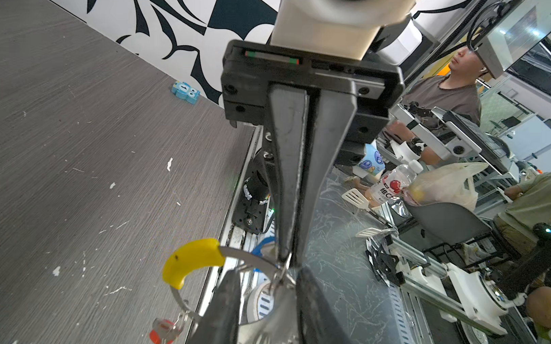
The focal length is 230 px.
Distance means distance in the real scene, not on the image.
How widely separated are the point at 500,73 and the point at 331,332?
876 millimetres

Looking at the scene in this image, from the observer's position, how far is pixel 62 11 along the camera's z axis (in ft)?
1.815

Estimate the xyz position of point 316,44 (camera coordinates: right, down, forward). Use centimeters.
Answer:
(2.2, -6.3, 11.6)

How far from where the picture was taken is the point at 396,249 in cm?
72.2

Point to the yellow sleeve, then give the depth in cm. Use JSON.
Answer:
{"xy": [191, 261], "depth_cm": 11.5}

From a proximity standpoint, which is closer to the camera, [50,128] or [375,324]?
[50,128]

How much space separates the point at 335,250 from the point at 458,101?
1114mm

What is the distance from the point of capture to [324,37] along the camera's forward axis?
110mm

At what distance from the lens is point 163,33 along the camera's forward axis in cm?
63.4

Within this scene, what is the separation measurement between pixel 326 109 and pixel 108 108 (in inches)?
21.10

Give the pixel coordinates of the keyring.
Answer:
(242, 254)

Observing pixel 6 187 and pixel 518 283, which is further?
pixel 518 283

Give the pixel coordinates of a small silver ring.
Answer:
(280, 277)

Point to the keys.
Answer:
(164, 331)

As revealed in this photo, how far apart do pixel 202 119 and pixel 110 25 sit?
40.1 cm

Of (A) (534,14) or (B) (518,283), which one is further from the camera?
(B) (518,283)

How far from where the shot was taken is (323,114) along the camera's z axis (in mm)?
110

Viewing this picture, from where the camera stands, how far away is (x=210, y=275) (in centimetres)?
40.2

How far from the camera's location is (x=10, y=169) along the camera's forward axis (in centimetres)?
32.2

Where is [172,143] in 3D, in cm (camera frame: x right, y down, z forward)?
(-23.7, -6.3, 51.2)

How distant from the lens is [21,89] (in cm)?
39.0
